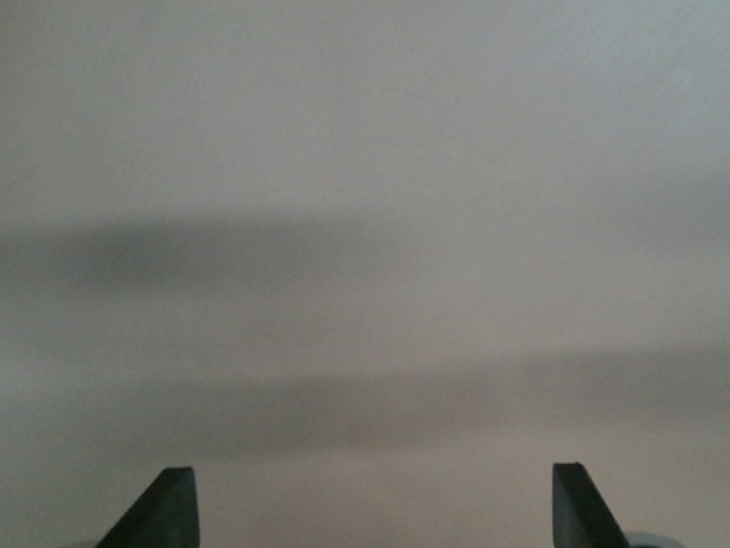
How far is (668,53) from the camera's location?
0.741 ft

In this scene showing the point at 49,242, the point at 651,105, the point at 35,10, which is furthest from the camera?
the point at 49,242

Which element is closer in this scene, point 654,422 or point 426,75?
point 426,75

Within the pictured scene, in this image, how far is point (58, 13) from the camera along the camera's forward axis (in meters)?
0.258

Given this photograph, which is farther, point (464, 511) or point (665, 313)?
point (464, 511)

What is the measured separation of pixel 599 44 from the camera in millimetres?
229

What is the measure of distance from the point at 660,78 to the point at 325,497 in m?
0.239

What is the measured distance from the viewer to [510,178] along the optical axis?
0.246m

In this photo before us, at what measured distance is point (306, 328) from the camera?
0.902ft

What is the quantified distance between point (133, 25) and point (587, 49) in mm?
186

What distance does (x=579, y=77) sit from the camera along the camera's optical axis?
0.233 meters

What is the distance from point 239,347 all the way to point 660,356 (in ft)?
0.616

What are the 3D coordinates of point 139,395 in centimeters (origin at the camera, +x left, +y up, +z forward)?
(10.6, -5.7, 29.6)

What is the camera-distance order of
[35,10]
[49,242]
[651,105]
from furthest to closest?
[49,242], [35,10], [651,105]

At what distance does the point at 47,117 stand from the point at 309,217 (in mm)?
122

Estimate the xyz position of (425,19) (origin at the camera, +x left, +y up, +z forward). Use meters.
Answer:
(-0.024, 0.102, 0.237)

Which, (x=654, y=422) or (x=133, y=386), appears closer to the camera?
(x=654, y=422)

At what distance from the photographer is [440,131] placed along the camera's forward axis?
0.806ft

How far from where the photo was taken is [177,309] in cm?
28.3

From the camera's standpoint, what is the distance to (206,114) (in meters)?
0.259

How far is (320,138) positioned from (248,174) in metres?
0.035

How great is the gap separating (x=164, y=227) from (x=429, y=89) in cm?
13.0

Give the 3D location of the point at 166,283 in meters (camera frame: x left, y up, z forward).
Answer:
(0.089, -0.004, 0.280)
